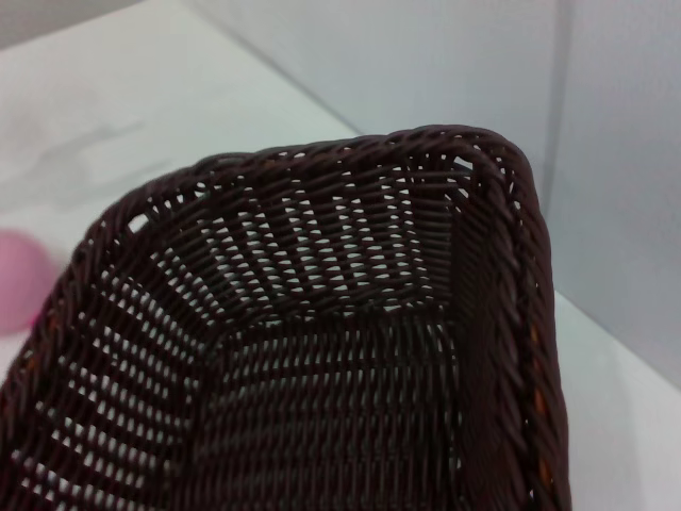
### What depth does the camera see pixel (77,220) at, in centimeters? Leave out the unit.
48.4

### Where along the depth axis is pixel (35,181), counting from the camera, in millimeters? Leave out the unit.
520

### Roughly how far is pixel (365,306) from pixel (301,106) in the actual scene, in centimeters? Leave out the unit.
23.7

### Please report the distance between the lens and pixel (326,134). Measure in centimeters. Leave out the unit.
54.0

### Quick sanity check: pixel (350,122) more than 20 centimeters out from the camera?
Yes.

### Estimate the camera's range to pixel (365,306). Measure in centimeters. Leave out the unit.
40.7

